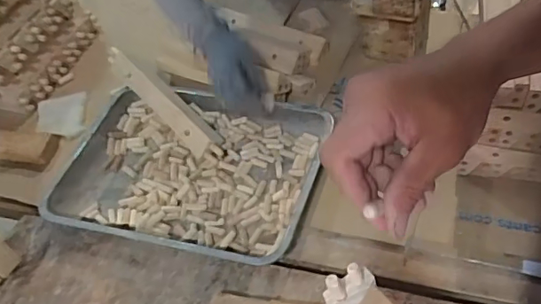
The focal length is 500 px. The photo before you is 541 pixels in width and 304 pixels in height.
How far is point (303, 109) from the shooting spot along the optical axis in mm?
839

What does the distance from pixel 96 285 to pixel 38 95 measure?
0.452 m

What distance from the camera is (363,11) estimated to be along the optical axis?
854 mm

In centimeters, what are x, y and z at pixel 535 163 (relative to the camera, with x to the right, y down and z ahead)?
(38.0, 1.5, 68.0)

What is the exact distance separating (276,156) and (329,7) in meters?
0.401

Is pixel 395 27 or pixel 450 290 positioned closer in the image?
pixel 450 290

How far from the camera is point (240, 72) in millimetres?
748

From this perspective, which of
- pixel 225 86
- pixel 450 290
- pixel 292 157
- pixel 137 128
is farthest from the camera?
pixel 137 128

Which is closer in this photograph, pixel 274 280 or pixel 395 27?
pixel 274 280

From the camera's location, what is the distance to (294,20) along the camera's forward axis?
1.032 m

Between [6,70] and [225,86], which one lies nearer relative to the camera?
[225,86]

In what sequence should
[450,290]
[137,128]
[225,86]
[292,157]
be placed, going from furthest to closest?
[137,128] > [292,157] > [225,86] > [450,290]

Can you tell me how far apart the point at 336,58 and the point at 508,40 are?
64.5 centimetres

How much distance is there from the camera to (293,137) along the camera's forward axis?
84.6 cm

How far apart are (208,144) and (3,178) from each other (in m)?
0.352

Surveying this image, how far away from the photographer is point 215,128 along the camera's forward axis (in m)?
0.878

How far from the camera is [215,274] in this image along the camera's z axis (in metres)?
0.715

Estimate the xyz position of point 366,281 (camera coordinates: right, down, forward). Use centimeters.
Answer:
(7.4, 10.0, 37.9)

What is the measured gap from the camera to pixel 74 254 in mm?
772

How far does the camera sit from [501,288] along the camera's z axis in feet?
2.081

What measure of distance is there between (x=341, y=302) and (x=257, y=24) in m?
0.736

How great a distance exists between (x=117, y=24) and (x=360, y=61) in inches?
20.67

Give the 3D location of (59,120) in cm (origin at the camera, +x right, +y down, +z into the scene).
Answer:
(-37.0, -5.2, 98.0)
